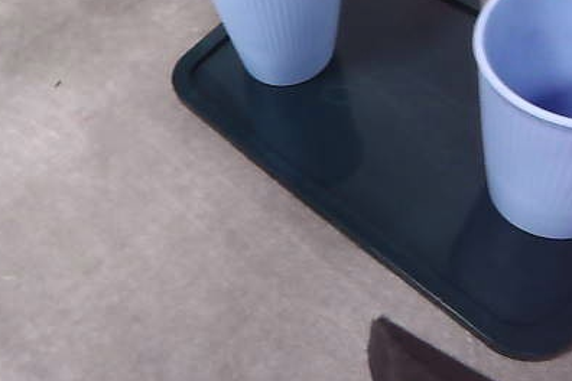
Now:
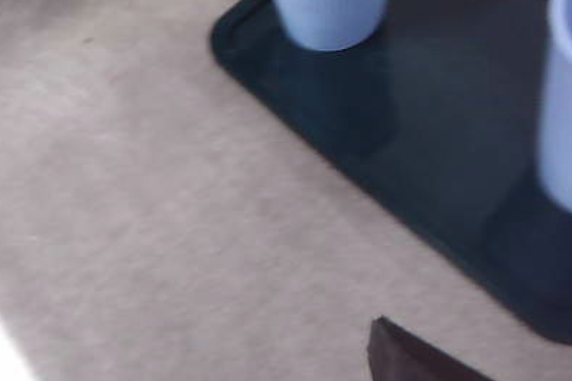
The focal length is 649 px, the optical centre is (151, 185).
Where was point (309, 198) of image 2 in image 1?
[273, 227]
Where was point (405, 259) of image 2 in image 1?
[366, 282]
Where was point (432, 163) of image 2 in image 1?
[388, 188]
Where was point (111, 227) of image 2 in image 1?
[85, 264]
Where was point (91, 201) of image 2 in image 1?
[65, 239]
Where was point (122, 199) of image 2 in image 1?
[94, 236]
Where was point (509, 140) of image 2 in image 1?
[459, 163]
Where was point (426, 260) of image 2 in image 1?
[386, 282]
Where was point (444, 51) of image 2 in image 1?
[395, 80]
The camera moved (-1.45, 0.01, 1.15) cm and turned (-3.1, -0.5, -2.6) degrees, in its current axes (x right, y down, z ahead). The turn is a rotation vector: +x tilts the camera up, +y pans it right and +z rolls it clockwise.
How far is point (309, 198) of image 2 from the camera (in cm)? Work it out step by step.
Same point in image 1: (273, 227)
Lens distortion: small
Without the rotation = (273, 227) rotated by (3.1, 0.5, 2.6) degrees = (277, 197)
Shift in x = 277 − 309 = -32 px
Pixels from centre = 277 − 151 = 126 px
Depth = (focal length × move right − pixels from centre × move ahead) / shift = (649 × (-1.45) − 126 × 1.15) / (-32) = (-941.05 − 144.9) / (-32) = -1085.95 / (-32) = 33.9 cm
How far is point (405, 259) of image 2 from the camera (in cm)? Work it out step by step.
Same point in image 1: (366, 282)
Lens distortion: small
Without the rotation = (366, 282) rotated by (3.1, 0.5, 2.6) degrees = (367, 256)
Shift in x = 367 − 405 = -38 px
Pixels from centre = 367 − 151 = 216 px
Depth = (focal length × move right − pixels from centre × move ahead) / shift = (649 × (-1.45) − 216 × 1.15) / (-38) = (-941.05 − 248.4) / (-38) = -1189.45 / (-38) = 31.3 cm
